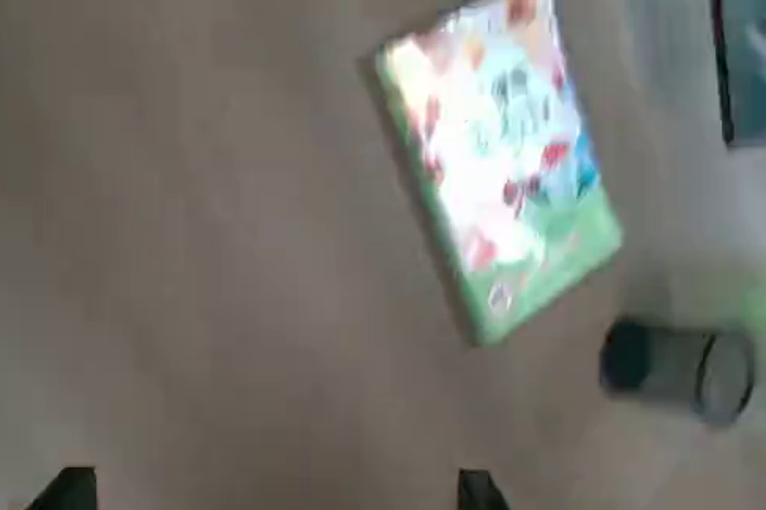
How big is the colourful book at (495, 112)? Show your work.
Real span ≈ 24.4 cm
Endpoints: (457, 10), (562, 291)
Span in pixels = √((562 - 457)² + (291 - 10)²) = 300 px
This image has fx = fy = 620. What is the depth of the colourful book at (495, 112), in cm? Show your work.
Distance from the camera = focal length · real span / span in pixels = 620 · 24.4 / 300 = 50.4 cm
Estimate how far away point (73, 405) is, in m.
0.344
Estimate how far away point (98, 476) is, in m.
0.353
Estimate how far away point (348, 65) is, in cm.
41.9
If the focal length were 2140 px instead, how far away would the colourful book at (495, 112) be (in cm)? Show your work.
Distance from the camera = focal length · real span / span in pixels = 2140 · 24.4 / 300 = 174.1 cm
